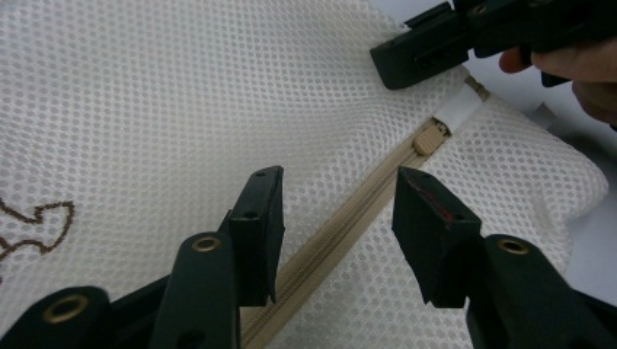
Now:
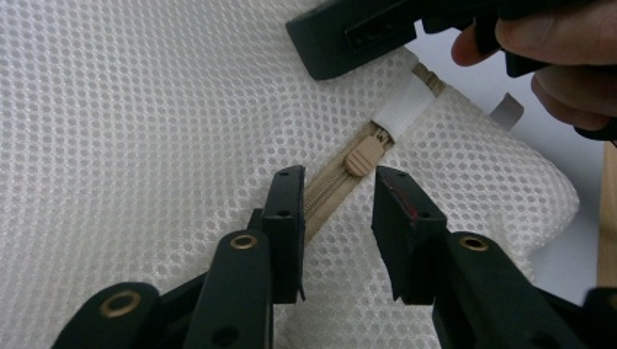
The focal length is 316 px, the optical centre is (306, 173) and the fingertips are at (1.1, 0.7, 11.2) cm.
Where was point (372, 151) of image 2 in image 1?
[435, 138]
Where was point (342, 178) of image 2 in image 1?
[412, 156]
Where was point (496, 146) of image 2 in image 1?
[536, 139]
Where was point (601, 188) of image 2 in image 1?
out of view
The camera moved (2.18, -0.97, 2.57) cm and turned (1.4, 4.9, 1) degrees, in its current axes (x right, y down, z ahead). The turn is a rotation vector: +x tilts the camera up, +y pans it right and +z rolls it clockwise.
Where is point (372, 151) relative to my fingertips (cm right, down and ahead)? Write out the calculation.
In image 1: (435, 138)
Lens distortion: small
Corrected for the turn = (435, 138) rotated by (-1.4, -4.9, -1) degrees = (404, 145)
Shift in x = 404 - 372 = 32 px
Pixels from centre = 404 - 306 = 98 px
Depth = (focal length * move right - pixels from centre * move ahead) / shift = (316 * 2.18 - 98 * 2.57) / 32 = (688.88 - 251.86) / 32 = 437.02 / 32 = 13.7 cm
Right of the camera = (x - centre x) * depth / focal length = (372 - 306) * 13.7 / 316 = 2.9 cm
Down from the camera = (y - centre y) * depth / focal length = (151 - 173) * 13.7 / 316 = -1.0 cm
Offset = (right, down, depth) - fingertips = (2.9, -1.0, 13.7) - (1.1, 0.7, 11.2) = (1.8, -1.7, 2.5) cm
Would closing now pinch that exact spot? no
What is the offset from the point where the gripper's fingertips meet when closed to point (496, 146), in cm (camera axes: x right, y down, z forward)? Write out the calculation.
In image 1: (536, 139)
Lens distortion: small
Corrected for the turn = (536, 139) rotated by (-1.4, -4.9, -1) degrees = (496, 145)
Shift in y = 145 - 146 = -1 px, too small to triangulate
Depth by eye ~ 13.6 cm
Right of the camera = (x - centre x) * depth / focal length = (496 - 306) * 13.6 / 316 = 8.2 cm
Down from the camera = (y - centre y) * depth / focal length = (146 - 173) * 13.6 / 316 = -1.2 cm
Offset = (right, down, depth) - fingertips = (8.2, -1.2, 13.6) - (1.1, 0.7, 11.2) = (7.1, -1.9, 2.4) cm
Would closing now pinch that exact spot? no
